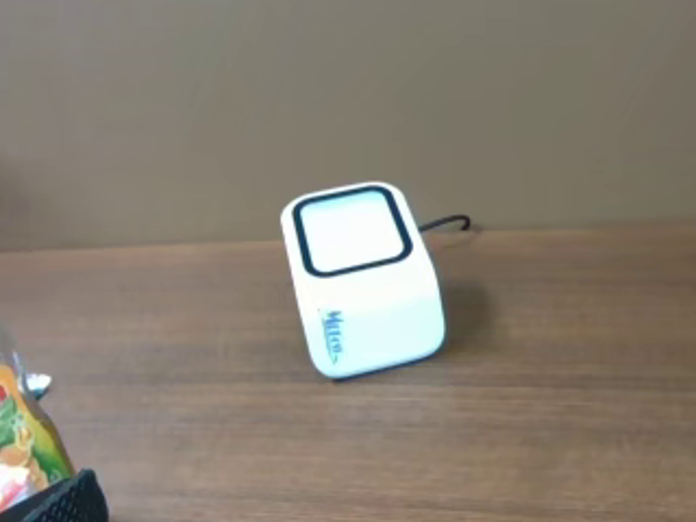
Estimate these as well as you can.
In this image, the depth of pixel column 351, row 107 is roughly 0.613 m.
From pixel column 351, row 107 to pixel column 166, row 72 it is 0.169 m.
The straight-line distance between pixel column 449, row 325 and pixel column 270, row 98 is 0.269 m.
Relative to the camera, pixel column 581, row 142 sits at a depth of 0.569 m.
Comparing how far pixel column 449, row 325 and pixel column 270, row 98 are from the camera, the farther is pixel column 270, row 98.
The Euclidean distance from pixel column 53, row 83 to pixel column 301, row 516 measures 0.499 m.
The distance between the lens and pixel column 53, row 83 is 0.684 m.
